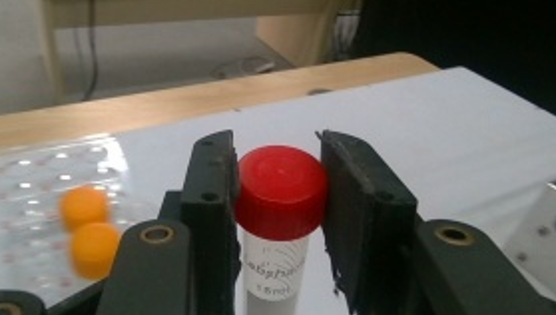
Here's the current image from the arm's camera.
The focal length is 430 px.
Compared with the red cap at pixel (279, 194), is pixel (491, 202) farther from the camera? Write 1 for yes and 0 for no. 1
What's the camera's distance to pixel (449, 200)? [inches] The range from the camera to pixel (449, 200) is 16.6 inches.
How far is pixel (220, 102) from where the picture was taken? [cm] From the lens, pixel (220, 102) is about 53.0 centimetres away.
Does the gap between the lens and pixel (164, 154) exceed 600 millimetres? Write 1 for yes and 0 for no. 0
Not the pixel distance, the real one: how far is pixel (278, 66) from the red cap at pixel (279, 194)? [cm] The 3D distance between pixel (278, 66) and the red cap at pixel (279, 194) comes to 211.9 centimetres.
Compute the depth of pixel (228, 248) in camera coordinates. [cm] Pixel (228, 248) is at a depth of 8.0 centimetres.
